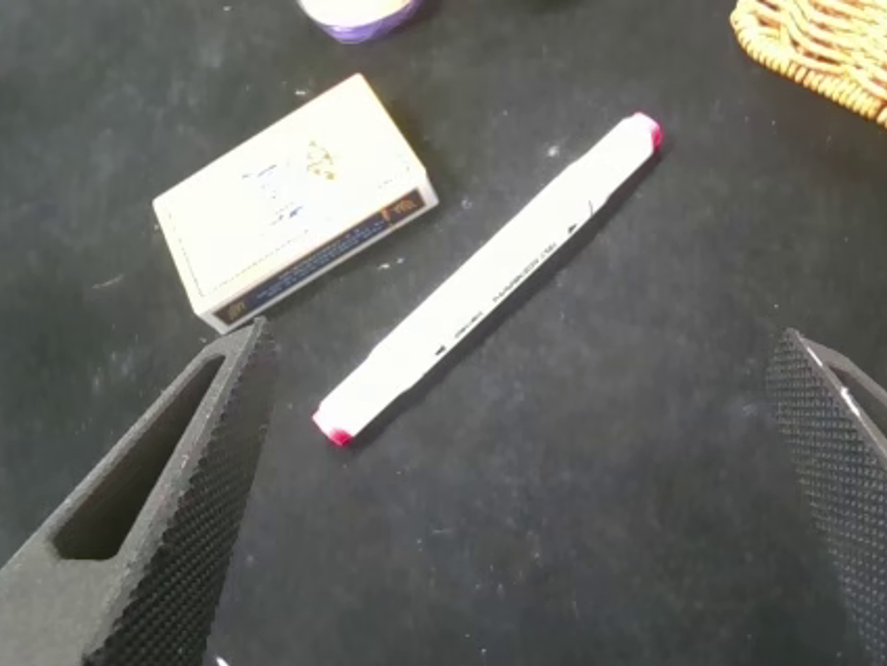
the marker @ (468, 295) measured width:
0.017 m
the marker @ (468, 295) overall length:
0.150 m
